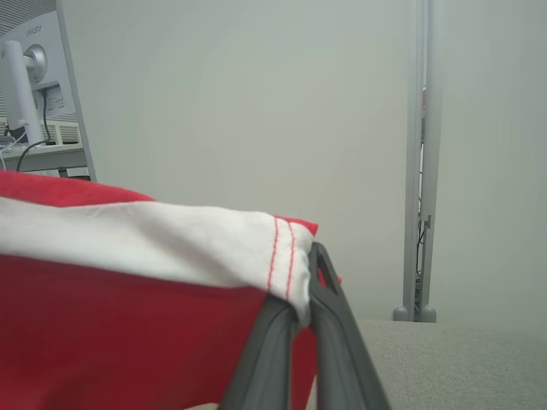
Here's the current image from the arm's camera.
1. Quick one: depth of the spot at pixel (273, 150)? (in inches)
30.4
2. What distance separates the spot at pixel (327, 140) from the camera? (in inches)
28.5
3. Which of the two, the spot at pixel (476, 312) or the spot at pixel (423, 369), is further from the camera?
spot at pixel (476, 312)
